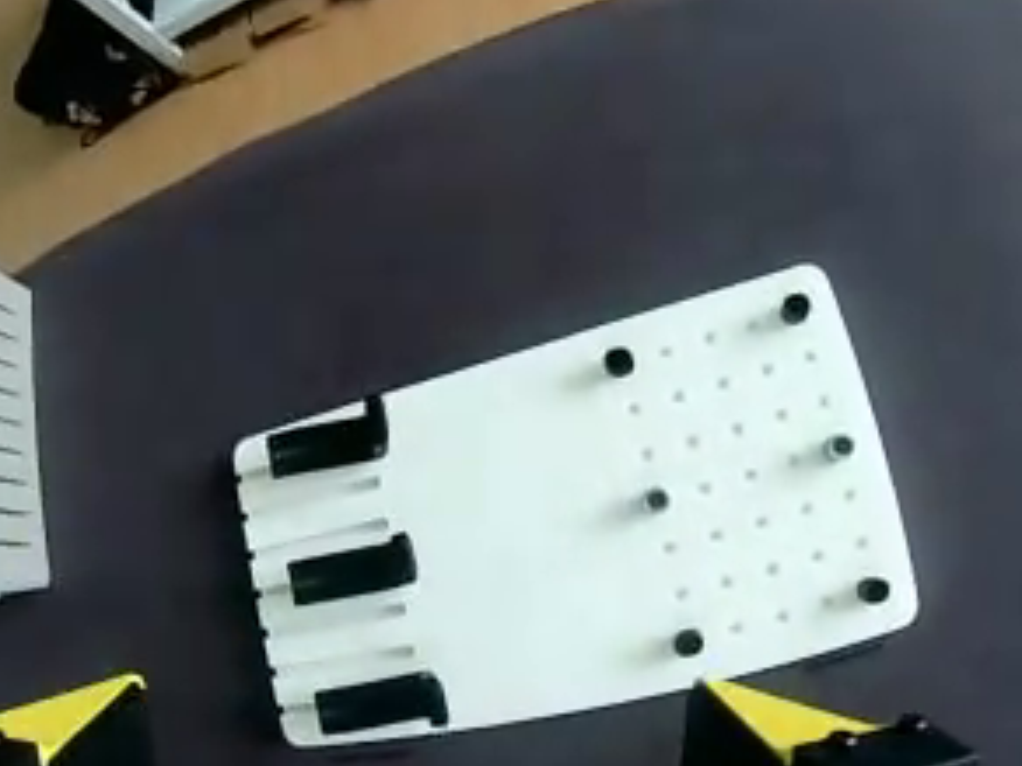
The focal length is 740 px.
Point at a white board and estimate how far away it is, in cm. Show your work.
Pixel: (558, 596)
Edges: (523, 356), (613, 701)
Apparent size = √((613 - 523)² + (701 - 356)²) = 357 px
Real size ≈ 15.6 cm
Depth = focal length × real size / apparent size = 740 × 15.6 / 357 = 32.3 cm
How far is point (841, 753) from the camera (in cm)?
7.3
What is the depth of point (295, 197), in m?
0.396
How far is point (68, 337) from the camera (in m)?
0.448
